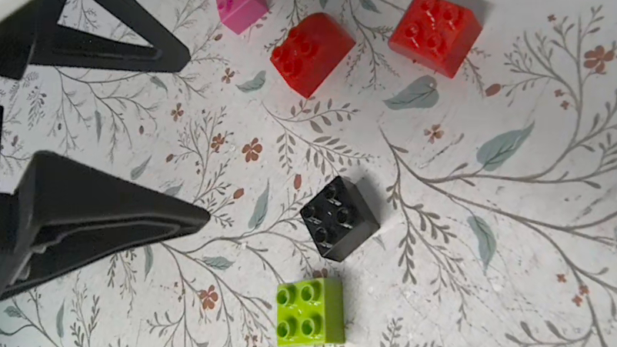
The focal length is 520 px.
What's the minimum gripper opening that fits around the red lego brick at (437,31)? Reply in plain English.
About 4.2 centimetres across.

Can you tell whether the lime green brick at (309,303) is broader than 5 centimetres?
no

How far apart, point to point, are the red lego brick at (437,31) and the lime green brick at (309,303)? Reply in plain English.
About 15.5 centimetres.

